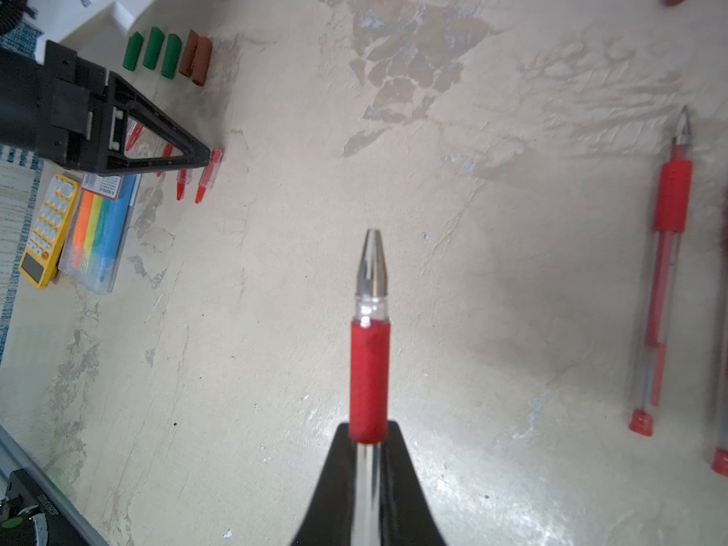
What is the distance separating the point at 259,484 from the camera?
0.232 meters

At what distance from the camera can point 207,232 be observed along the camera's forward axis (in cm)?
29.0

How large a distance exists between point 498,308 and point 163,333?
0.305m

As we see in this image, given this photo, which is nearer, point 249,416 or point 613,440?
point 613,440

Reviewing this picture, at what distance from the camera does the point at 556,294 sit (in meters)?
0.160

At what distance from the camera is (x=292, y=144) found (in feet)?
0.832

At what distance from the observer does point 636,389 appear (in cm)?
14.2

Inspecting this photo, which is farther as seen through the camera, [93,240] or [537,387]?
[93,240]

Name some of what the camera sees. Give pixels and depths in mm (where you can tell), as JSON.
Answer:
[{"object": "yellow calculator", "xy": [48, 231], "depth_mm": 417}, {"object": "clear-barrelled pen", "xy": [369, 369]}]

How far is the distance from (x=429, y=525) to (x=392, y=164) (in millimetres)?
189

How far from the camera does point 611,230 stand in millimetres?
152

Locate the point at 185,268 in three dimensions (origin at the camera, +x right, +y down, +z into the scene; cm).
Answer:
(-17.3, -0.4, 29.9)

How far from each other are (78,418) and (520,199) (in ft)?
1.631

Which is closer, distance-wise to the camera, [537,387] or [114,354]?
[537,387]

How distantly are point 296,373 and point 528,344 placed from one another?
0.510 ft

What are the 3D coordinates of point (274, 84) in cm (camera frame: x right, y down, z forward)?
(-7.9, -15.5, 27.1)

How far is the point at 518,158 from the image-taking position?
0.175 metres

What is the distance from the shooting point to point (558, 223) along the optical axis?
6.40 inches
